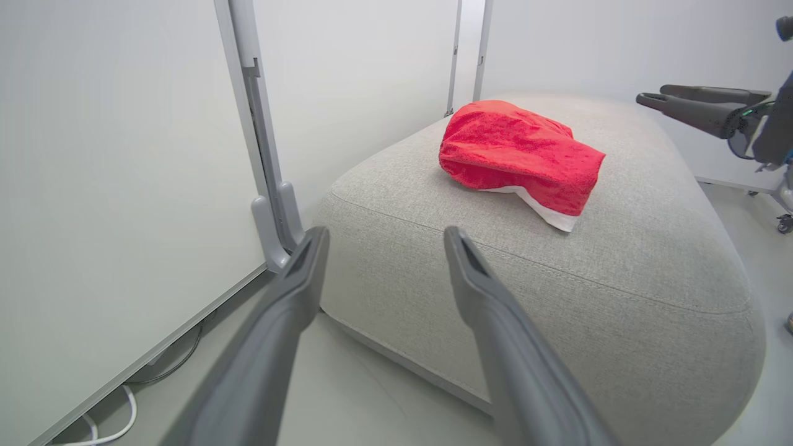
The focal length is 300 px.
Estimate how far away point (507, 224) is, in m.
0.342
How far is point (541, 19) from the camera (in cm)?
117.6
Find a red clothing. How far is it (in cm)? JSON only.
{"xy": [513, 155], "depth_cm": 34.2}
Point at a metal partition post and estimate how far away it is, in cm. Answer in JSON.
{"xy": [267, 155], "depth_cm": 63.6}
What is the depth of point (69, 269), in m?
0.380
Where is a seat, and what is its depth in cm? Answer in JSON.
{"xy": [557, 279], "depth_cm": 29.9}
